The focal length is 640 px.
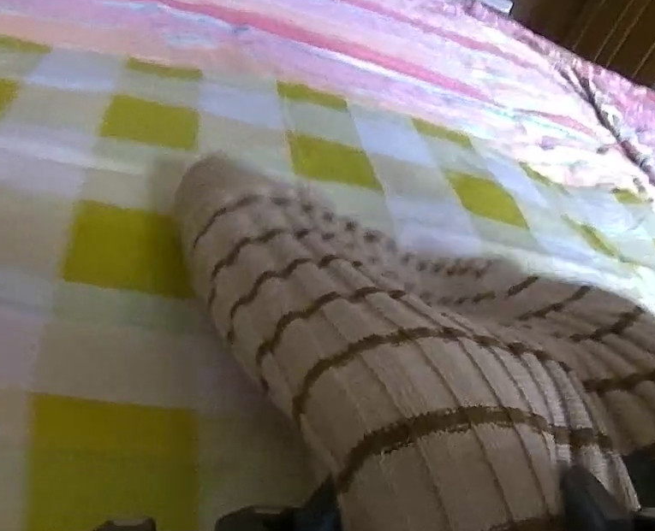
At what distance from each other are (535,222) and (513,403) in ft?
0.990

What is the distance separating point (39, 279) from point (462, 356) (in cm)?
16.6

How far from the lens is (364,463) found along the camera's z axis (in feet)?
0.443

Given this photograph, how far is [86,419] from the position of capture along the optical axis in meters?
0.192

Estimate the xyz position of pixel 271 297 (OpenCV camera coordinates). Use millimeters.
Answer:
(-17, 9, 193)

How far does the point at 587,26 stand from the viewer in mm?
2746

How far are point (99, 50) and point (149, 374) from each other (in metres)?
0.299

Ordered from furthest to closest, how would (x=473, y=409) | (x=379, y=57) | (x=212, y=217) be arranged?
(x=379, y=57) → (x=212, y=217) → (x=473, y=409)

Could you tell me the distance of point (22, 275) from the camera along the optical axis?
0.230 meters

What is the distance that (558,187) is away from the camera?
0.539 metres

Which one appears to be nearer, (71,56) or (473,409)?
(473,409)

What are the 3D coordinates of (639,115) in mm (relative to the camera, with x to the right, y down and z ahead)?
(539, -280, 1018)

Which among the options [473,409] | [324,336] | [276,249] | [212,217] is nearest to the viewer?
[473,409]

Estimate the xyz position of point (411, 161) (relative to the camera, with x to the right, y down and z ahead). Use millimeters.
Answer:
(55, -71, 428)

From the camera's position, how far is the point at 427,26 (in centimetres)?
81.4

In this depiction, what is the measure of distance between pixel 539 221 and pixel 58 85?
0.333 meters

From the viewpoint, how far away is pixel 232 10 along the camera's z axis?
0.590 meters

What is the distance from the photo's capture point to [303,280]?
0.191m

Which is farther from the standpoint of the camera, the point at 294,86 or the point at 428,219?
the point at 294,86

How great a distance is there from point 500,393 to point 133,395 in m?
0.122

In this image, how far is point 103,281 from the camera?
24.3 cm

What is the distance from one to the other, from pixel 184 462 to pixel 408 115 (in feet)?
1.243
